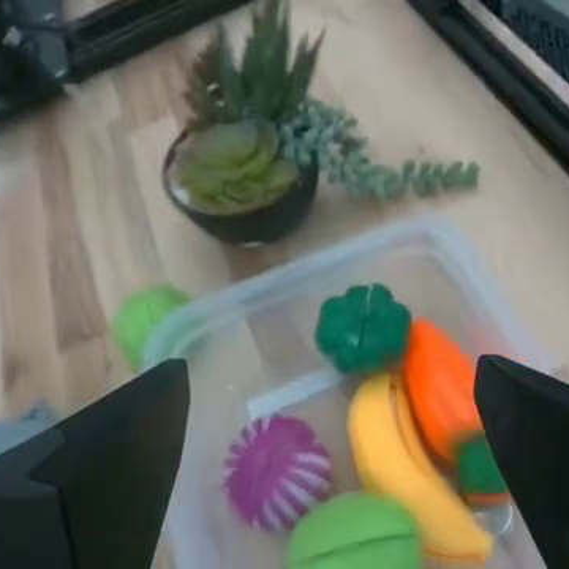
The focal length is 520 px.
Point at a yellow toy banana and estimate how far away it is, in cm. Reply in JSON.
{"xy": [400, 474], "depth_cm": 23.3}
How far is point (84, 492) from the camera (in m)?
0.063
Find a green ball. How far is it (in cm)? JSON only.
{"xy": [357, 531], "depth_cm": 20.4}
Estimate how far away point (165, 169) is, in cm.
33.1
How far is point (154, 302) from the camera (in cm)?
30.8
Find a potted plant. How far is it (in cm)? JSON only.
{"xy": [267, 136], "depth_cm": 29.7}
